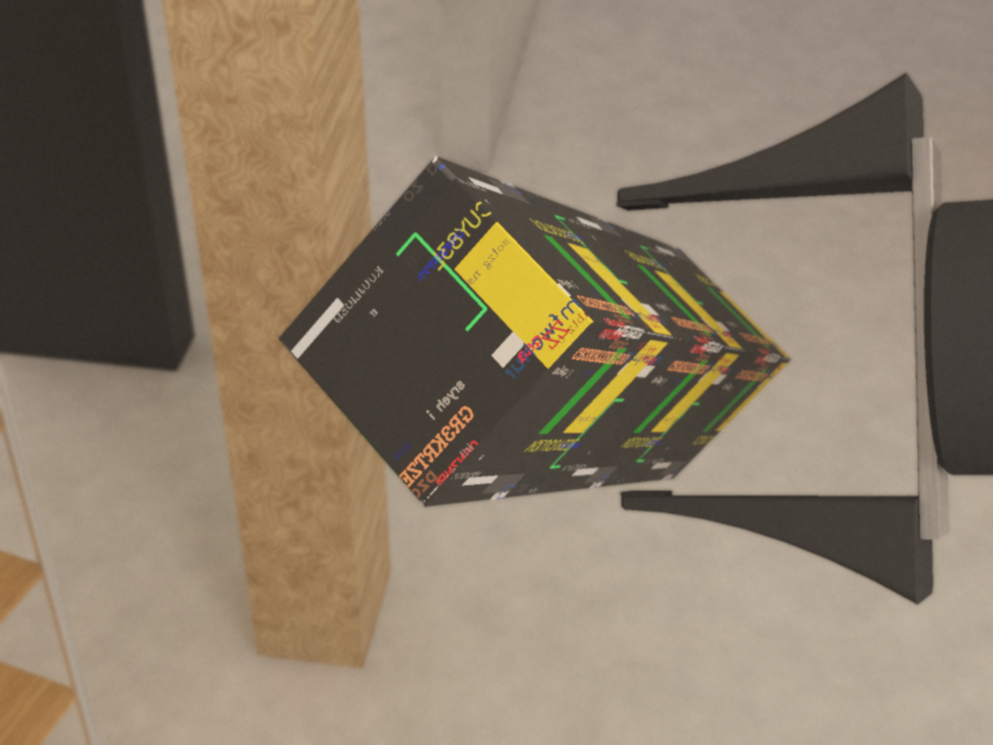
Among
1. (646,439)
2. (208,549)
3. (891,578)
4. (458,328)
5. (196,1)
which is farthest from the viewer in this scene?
(208,549)

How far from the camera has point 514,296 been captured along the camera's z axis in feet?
1.245

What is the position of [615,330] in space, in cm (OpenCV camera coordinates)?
(3.0, -1.1, 38.8)

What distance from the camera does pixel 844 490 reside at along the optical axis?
6.534 ft

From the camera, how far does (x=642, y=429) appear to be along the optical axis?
0.492 metres

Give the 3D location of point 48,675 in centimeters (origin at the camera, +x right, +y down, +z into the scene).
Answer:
(-51.3, 34.7, 175.1)

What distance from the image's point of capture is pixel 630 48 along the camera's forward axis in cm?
292.7

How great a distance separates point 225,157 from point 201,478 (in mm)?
757

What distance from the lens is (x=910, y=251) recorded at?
94.83 inches

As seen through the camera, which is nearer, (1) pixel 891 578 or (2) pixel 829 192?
(1) pixel 891 578

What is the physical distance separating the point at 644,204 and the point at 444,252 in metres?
0.112

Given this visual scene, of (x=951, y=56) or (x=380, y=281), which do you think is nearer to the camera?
(x=380, y=281)

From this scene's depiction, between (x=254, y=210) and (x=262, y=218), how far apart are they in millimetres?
11

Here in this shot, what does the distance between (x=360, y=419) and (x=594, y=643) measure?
1.436 meters

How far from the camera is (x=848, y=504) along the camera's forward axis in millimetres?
441

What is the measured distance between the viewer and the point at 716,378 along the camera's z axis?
512mm

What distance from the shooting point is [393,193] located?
8.305 ft
